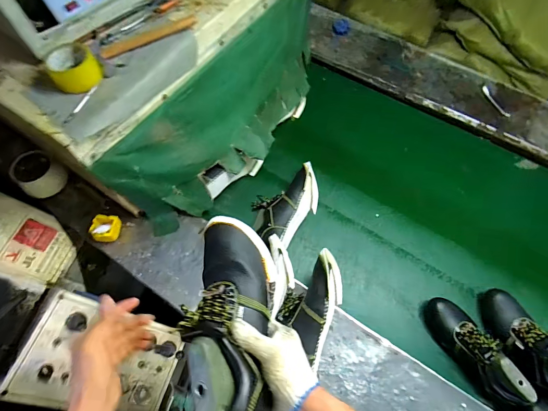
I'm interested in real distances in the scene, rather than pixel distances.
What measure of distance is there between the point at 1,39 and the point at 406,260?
1.167 metres

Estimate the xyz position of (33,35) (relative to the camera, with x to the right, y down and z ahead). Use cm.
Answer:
(-48.7, -34.4, 63.8)

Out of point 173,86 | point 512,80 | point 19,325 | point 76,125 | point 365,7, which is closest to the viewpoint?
point 76,125

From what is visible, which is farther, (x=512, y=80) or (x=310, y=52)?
(x=512, y=80)

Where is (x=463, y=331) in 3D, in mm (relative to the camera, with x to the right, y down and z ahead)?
(463, 307, 767)

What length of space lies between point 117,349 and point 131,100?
1.606ft

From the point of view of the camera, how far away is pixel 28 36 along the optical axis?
62.4cm

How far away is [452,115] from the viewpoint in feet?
3.458

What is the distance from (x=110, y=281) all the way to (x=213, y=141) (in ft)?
3.009

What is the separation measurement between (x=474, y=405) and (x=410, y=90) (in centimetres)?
94.5

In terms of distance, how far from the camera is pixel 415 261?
91.5 centimetres

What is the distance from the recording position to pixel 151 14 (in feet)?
2.481

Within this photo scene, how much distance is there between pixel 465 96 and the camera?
3.538 ft

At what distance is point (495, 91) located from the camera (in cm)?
109.2

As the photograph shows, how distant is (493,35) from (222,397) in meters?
1.895

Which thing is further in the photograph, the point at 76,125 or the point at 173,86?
the point at 173,86

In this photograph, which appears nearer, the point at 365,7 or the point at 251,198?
the point at 251,198

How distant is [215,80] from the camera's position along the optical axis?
813 mm

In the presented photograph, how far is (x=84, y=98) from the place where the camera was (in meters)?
0.647

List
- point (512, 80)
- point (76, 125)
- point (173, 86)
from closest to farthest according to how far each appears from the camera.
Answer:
point (76, 125), point (173, 86), point (512, 80)

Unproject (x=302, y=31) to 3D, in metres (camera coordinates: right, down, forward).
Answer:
(0.098, -0.591, 1.071)

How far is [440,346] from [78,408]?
79.3 centimetres

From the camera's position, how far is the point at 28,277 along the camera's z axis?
2.792 ft
